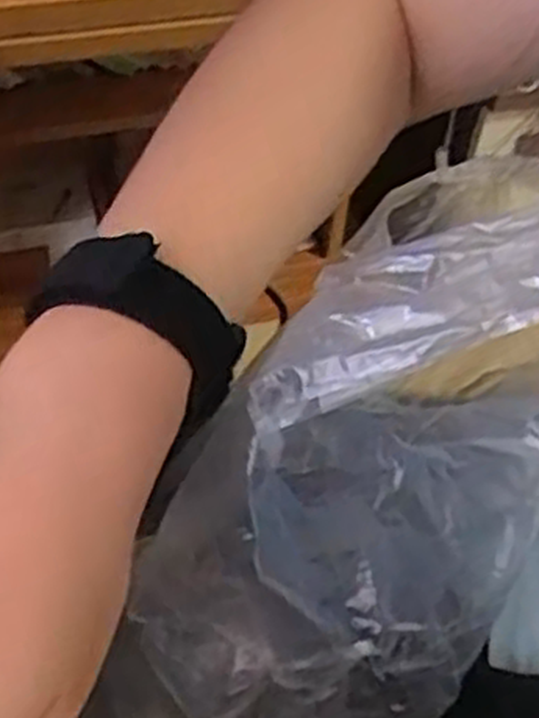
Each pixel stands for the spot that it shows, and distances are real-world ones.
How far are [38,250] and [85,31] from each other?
2.341ft

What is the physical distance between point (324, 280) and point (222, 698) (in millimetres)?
163

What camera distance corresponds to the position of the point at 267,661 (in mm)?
327

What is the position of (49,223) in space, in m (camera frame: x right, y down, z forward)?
(-0.312, -0.191, 1.327)

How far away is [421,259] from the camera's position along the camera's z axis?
0.877 ft

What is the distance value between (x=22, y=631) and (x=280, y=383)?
9.9 cm

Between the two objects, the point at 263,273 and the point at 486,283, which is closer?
the point at 486,283

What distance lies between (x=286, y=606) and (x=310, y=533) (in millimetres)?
24

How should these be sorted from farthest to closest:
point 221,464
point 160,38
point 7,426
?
1. point 160,38
2. point 221,464
3. point 7,426

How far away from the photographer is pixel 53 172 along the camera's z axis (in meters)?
1.32

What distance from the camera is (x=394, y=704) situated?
0.36 meters

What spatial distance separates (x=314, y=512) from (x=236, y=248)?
8.9cm

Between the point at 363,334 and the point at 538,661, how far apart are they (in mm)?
193

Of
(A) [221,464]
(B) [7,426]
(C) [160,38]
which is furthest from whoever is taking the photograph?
(C) [160,38]

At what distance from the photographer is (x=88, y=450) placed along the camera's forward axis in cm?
23.8

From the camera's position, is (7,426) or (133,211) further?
(133,211)

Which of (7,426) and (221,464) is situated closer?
(7,426)

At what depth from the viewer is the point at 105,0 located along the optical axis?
61.7cm

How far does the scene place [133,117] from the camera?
1.08 metres

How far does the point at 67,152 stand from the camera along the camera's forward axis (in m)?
1.32

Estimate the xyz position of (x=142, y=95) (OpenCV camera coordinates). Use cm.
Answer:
(-14.1, -29.2, 105.1)

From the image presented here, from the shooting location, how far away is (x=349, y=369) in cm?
26.3

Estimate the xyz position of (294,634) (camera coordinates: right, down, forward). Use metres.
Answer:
(0.008, 0.090, 0.310)
